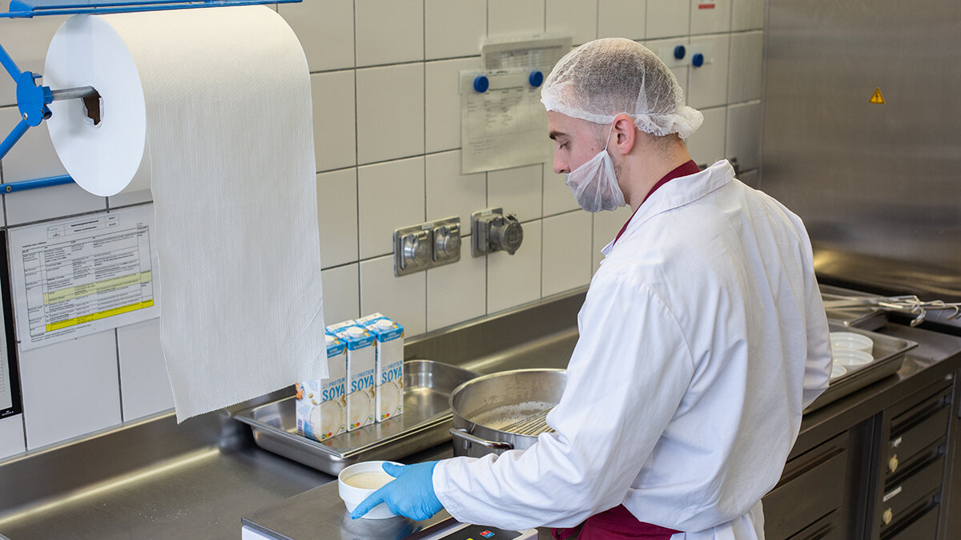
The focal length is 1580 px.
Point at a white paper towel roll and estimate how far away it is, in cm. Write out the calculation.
Position in the image: (207, 184)
Opposite edges: (153, 11), (274, 389)
Span in the image = √((274 - 153)² + (389 - 11)²) = 397 px
True span ≈ 60.4 cm
Depth = focal length · true span / span in the image = 1580 · 60.4 / 397 = 240.4 cm
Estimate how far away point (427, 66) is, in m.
3.200
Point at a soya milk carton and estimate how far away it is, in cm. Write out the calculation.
Position in the image: (325, 396)
Opposite edges: (314, 438), (339, 339)
Span in the image = √((339 - 314)² + (438 - 339)²) = 102 px
True span ≈ 18.6 cm
Depth = focal length · true span / span in the image = 1580 · 18.6 / 102 = 288.1 cm
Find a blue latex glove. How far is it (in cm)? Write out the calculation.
Position in the image: (405, 492)
Opposite edges: (351, 512), (432, 485)
Span in the image = √((432 - 351)² + (512 - 485)²) = 85 px
True span ≈ 13.4 cm
Depth = focal length · true span / span in the image = 1580 · 13.4 / 85 = 249.1 cm
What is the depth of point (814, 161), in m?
4.041
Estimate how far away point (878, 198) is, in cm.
391.6
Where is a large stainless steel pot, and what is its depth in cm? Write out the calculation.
Position in the image: (500, 409)
Opposite edges: (453, 437), (565, 370)
Span in the image = √((565 - 453)² + (437 - 370)²) = 131 px
True span ≈ 24.9 cm
Depth = focal length · true span / span in the image = 1580 · 24.9 / 131 = 300.3 cm
